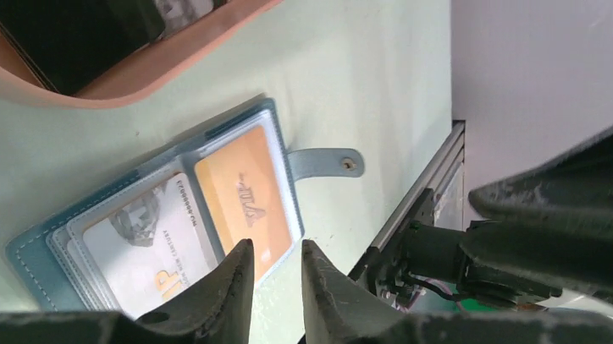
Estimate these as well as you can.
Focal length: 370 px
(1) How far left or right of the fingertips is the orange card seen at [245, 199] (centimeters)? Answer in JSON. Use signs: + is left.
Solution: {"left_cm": 1.7}
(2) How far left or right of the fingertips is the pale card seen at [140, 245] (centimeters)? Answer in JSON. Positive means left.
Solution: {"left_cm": 5.8}
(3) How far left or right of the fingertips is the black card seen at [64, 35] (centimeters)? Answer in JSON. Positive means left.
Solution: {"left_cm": 7.2}
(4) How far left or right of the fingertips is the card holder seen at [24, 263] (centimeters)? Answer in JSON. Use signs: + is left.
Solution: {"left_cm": 8.7}
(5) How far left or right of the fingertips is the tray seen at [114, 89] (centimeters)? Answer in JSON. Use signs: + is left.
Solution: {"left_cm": 5.3}
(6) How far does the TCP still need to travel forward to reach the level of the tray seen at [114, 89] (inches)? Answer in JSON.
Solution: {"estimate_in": 0.9}
